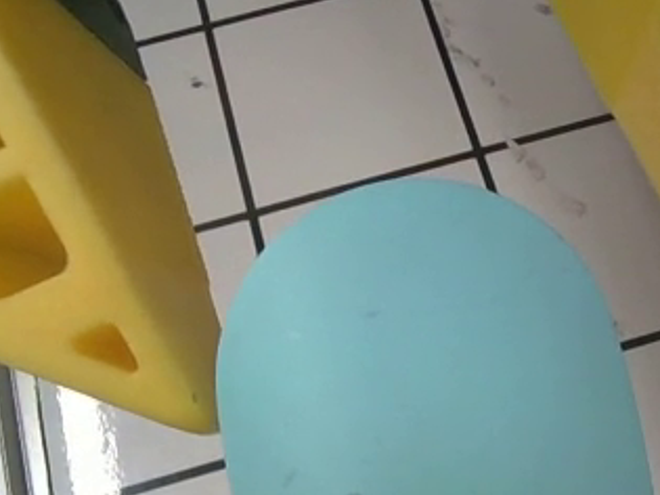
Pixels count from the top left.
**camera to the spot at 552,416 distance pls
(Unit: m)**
Approximately 0.075 m

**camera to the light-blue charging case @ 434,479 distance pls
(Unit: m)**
Approximately 0.075 m

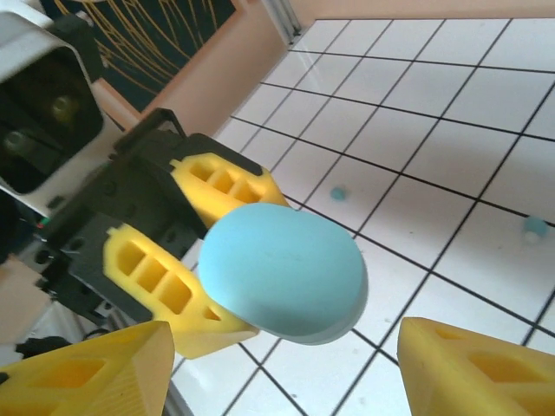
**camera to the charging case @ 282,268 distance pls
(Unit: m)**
Approximately 0.105 m

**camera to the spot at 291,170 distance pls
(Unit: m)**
Approximately 0.553 m

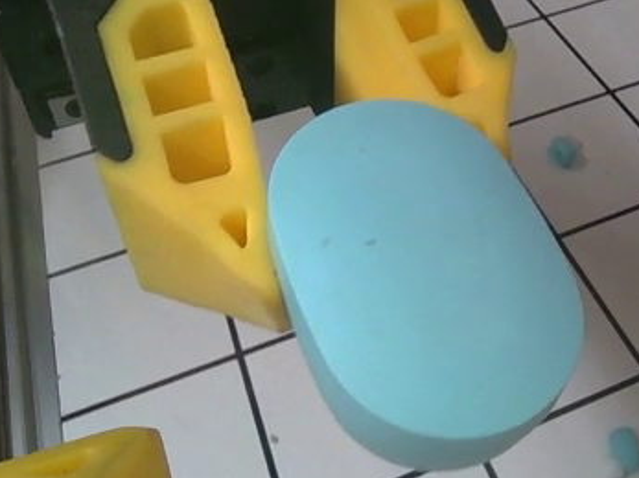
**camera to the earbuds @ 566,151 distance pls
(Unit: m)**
Approximately 0.461 m

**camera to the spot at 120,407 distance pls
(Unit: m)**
Approximately 0.411 m

